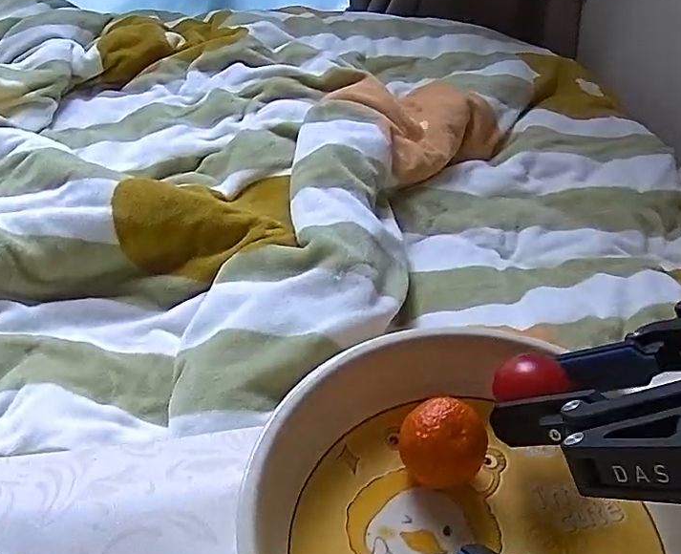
From where this photo was taken, how far away is the point at [54, 334]?

It's 55.7 centimeters away.

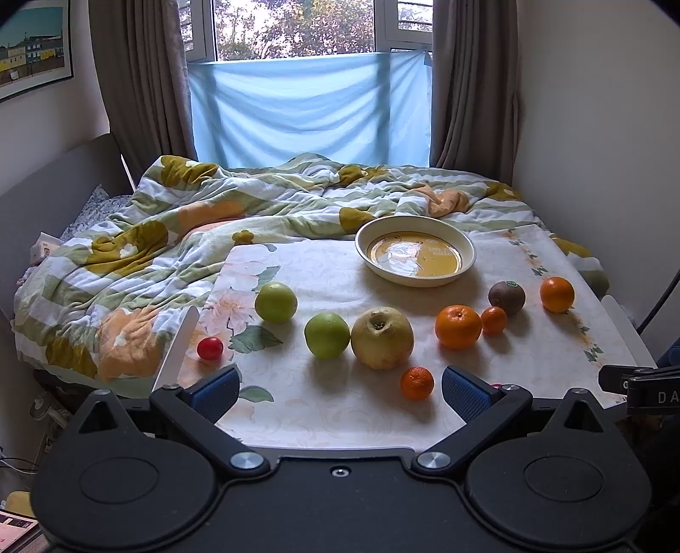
From where this photo was taken, how far away is the point at [429, 108]?

It's 142.9 centimeters away.

